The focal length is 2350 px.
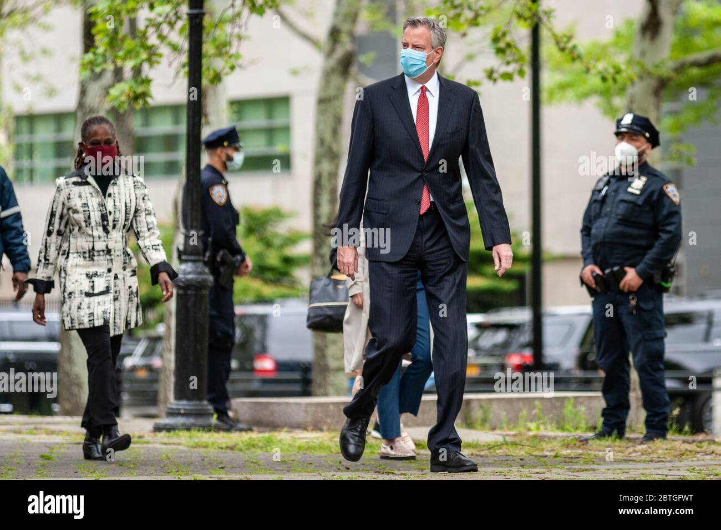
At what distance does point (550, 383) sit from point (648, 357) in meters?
11.9

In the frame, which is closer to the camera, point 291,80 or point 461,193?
point 461,193

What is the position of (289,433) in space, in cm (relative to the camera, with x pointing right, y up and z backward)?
(-54, -128, -1781)

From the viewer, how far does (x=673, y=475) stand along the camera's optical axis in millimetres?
11156

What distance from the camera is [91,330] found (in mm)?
13430

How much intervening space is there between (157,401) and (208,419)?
14.6m

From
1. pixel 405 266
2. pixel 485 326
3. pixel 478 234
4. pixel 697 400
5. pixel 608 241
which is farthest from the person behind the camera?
pixel 478 234

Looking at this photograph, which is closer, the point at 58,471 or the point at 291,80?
the point at 58,471

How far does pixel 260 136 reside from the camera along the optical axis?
224ft

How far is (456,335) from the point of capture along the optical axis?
1173 cm

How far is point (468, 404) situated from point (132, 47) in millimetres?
4391

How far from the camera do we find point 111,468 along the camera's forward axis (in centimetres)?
1249

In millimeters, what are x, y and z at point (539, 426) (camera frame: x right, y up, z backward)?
(1471, -1328, -19344)

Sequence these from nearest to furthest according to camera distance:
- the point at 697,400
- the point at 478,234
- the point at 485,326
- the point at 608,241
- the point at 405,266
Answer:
the point at 405,266 → the point at 608,241 → the point at 697,400 → the point at 485,326 → the point at 478,234

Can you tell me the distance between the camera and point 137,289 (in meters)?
14.2

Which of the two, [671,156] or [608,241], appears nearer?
[608,241]

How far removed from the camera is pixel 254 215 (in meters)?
53.6

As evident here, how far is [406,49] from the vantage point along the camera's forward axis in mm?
12078

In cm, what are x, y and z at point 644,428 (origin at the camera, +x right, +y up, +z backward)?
(236, -136, -1956)

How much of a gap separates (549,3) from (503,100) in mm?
4991

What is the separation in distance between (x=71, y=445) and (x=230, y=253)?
3376mm

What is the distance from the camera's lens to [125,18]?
23172mm

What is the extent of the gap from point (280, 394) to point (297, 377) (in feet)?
1.16
